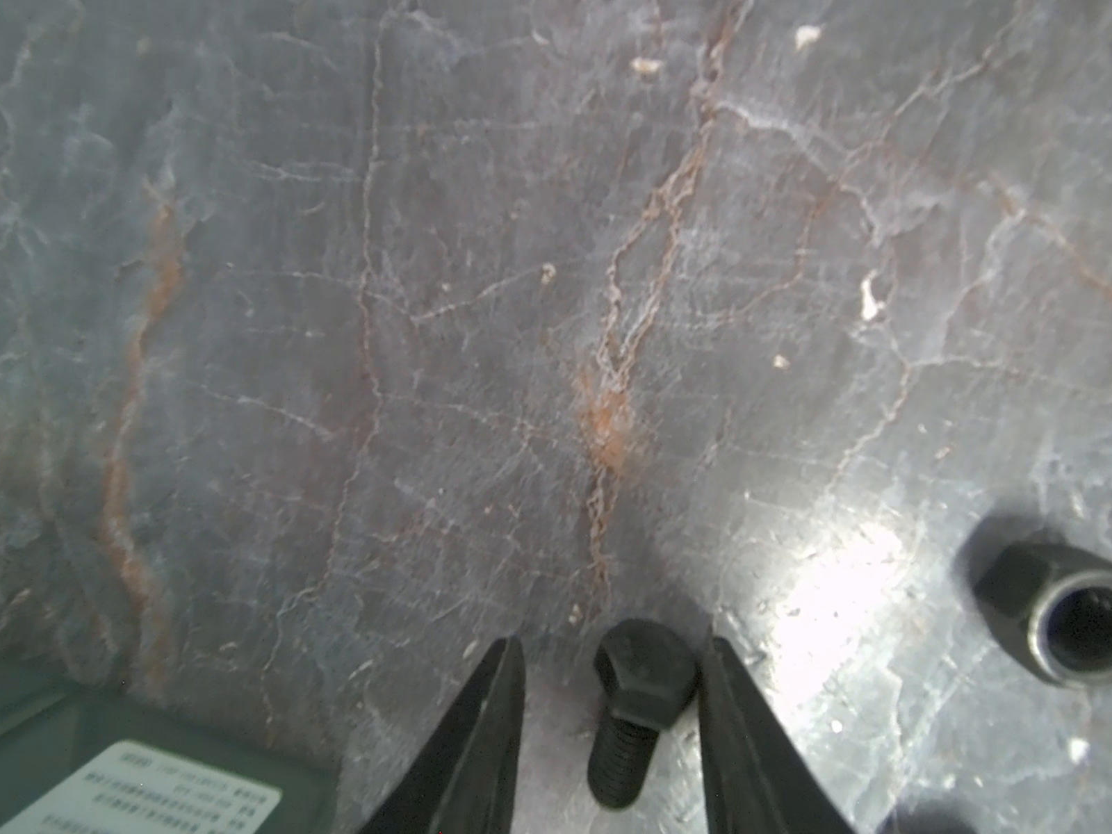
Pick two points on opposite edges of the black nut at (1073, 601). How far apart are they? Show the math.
True size ≈ 2.2 cm
Edges: (1022, 664), (1106, 562)
Apparent size = √((1106 - 1022)² + (664 - 562)²) = 132 px
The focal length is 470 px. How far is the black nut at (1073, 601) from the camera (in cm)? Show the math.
Distance = focal length · true size / apparent size = 470 · 2.2 / 132 = 7.8 cm
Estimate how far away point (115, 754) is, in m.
0.091
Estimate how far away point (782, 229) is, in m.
0.090
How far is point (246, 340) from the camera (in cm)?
9.9
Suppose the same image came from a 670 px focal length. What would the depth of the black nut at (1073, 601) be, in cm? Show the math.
Distance = focal length · true size / apparent size = 670 · 2.2 / 132 = 11.2 cm
